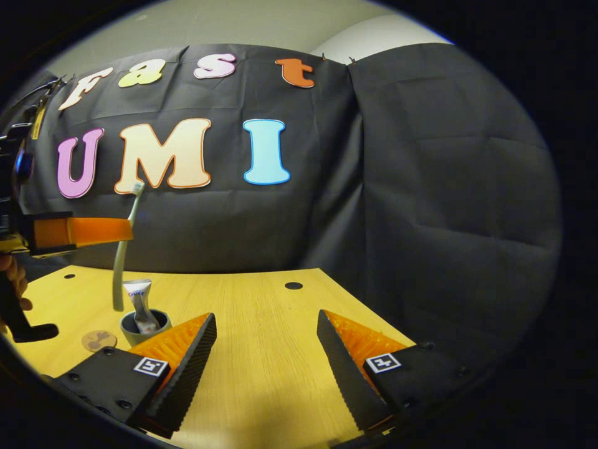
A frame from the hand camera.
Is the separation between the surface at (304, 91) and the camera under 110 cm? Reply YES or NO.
YES
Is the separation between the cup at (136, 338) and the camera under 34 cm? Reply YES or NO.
YES
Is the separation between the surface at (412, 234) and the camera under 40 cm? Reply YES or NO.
NO
